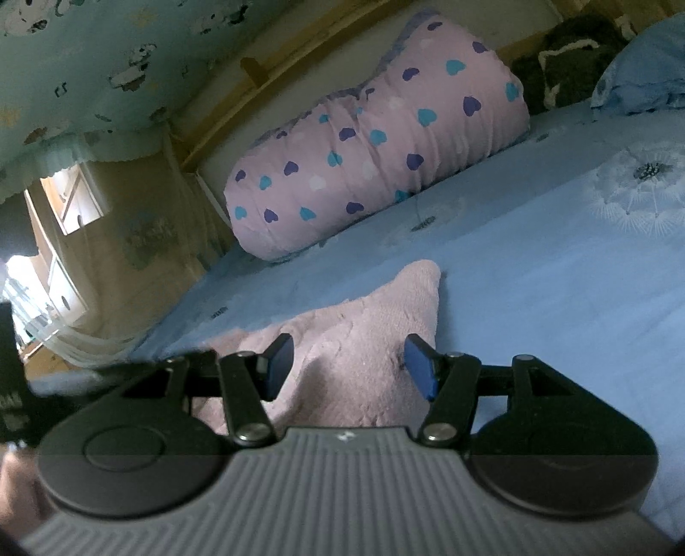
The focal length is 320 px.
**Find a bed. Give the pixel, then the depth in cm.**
(557, 277), 19.3 cm

